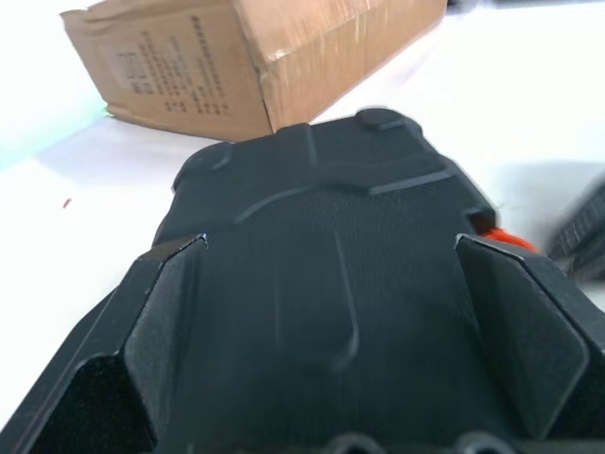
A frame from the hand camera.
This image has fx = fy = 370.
The camera's distance to the spot at (392,206) comes out to 0.122m.
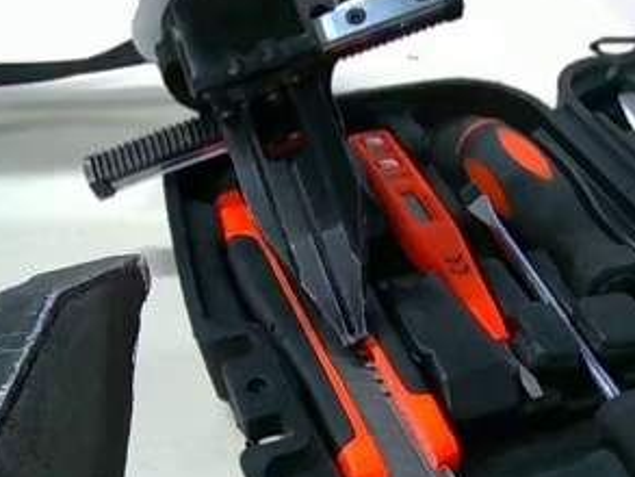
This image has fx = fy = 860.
The camera's distance to the spot at (241,81) comes out to 0.226m.
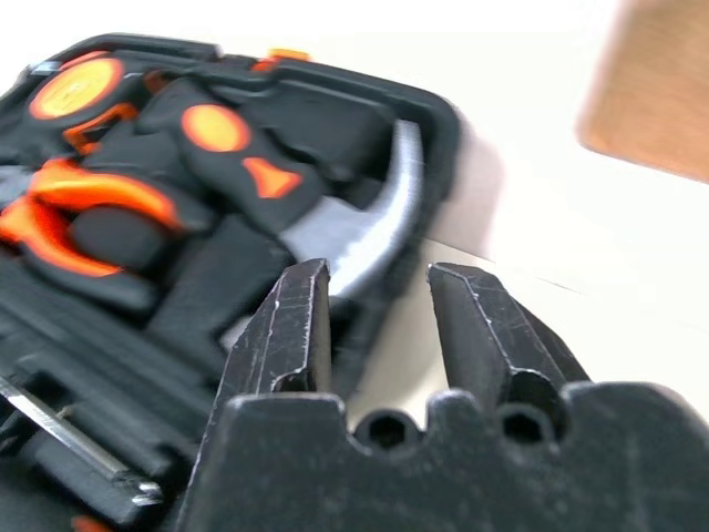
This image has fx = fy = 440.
The camera's distance to the spot at (67,244) comes out to 0.172m.
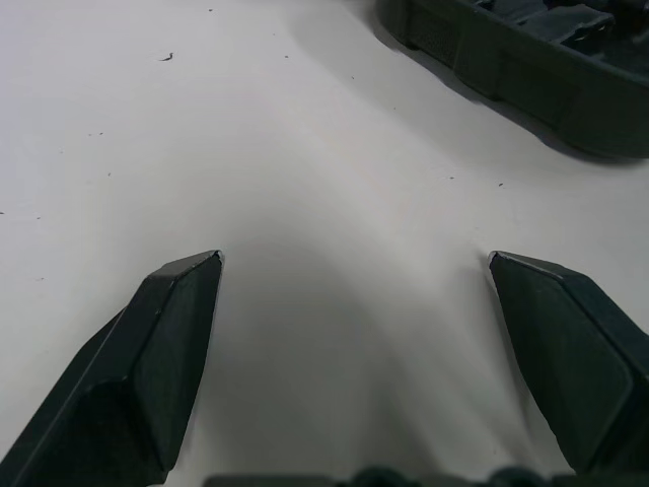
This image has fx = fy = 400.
The camera's distance to the spot at (456,275) comes out to 0.105m.
